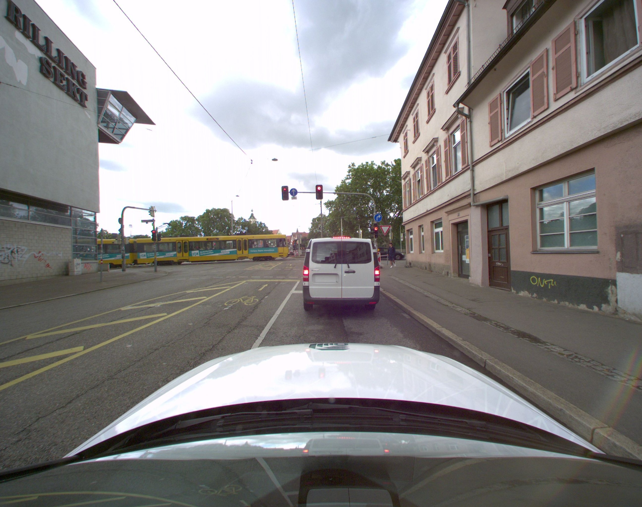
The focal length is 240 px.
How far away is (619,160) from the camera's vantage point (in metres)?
4.76

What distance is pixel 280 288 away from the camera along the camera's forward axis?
958 centimetres

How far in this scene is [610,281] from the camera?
16.3 ft

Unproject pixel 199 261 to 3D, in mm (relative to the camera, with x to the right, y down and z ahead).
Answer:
(-15930, 1138, 30453)

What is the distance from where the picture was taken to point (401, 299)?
7028 mm

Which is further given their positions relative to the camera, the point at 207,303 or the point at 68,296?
the point at 68,296

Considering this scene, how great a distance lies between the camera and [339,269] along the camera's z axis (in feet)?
18.2

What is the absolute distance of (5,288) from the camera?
1172cm

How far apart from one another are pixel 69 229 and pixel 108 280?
680 centimetres

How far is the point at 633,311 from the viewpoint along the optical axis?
15.0ft

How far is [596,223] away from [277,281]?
10.6 m

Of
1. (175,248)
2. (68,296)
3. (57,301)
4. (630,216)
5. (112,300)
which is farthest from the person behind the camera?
(175,248)

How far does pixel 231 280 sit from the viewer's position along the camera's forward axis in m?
11.9

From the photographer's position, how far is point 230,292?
8.85m

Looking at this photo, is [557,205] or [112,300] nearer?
[557,205]

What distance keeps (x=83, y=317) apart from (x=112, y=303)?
174 cm

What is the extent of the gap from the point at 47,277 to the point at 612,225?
25275 millimetres

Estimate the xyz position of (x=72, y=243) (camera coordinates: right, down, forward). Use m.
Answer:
(-17.91, -0.57, 17.03)

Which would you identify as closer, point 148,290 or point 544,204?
point 544,204

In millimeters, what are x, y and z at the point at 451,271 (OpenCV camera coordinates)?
(5993, 900, 11450)

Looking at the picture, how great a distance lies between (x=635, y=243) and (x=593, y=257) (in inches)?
30.4

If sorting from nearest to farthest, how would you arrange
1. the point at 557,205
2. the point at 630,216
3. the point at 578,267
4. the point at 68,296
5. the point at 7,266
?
the point at 630,216 < the point at 578,267 < the point at 557,205 < the point at 68,296 < the point at 7,266

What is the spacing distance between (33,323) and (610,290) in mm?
12661
